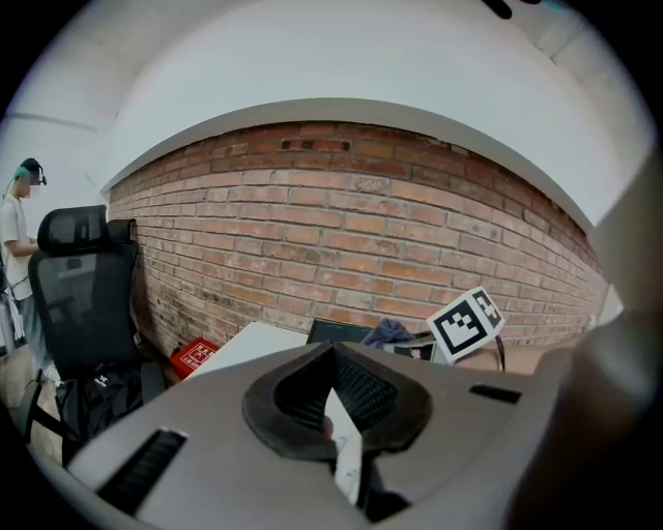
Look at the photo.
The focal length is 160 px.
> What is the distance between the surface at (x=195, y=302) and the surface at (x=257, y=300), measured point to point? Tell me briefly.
Best guess: 38 cm.
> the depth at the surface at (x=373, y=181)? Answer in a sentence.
I'd say 42 cm.
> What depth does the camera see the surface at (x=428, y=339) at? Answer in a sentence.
The depth is 20 cm.
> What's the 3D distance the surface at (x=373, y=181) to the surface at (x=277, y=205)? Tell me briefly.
approx 30 cm
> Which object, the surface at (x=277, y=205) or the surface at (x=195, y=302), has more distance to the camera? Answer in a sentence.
The farther one is the surface at (x=195, y=302).
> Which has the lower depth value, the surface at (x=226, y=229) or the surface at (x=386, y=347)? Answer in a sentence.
The surface at (x=386, y=347) is in front.
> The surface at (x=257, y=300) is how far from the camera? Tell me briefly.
53 cm from the camera.
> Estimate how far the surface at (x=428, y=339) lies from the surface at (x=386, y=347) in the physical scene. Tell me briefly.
roughly 8 cm
